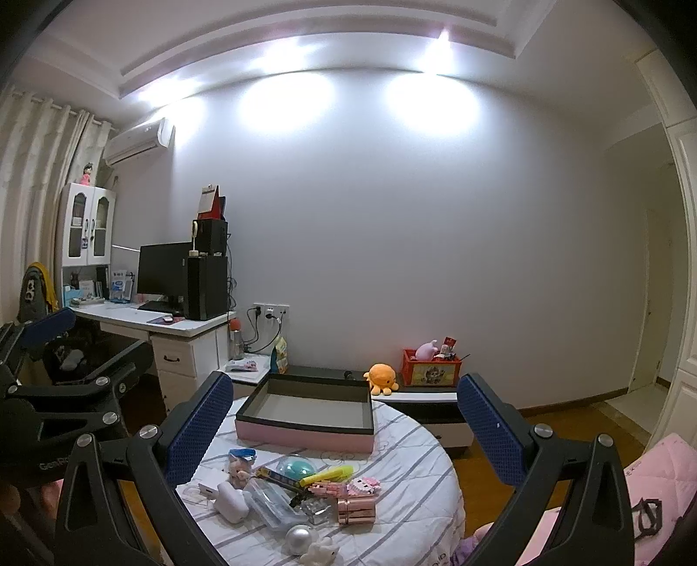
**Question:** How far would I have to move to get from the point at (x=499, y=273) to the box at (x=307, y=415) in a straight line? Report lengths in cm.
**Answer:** 152.8

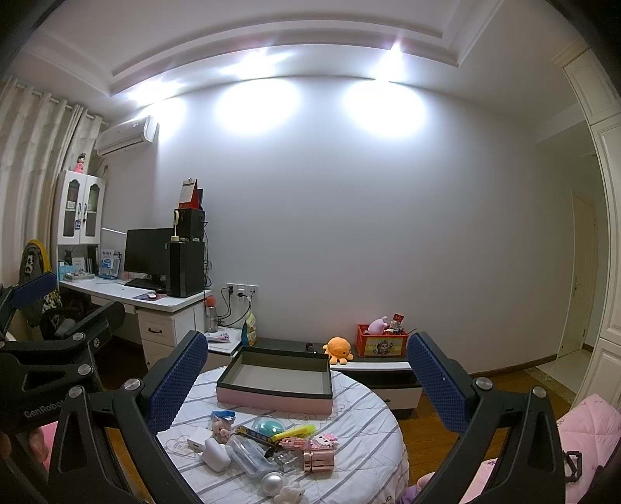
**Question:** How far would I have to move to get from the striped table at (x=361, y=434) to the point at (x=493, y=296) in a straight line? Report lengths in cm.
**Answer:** 189.0

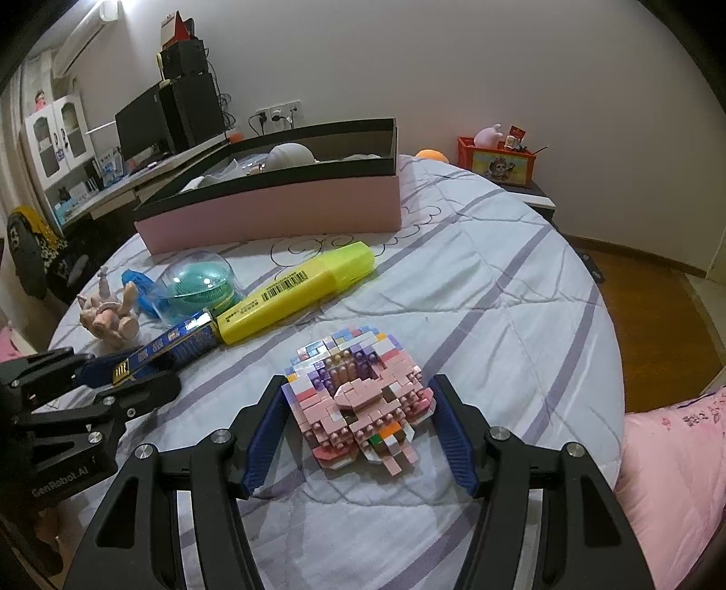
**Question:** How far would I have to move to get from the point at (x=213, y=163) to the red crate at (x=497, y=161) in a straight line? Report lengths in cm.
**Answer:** 106.9

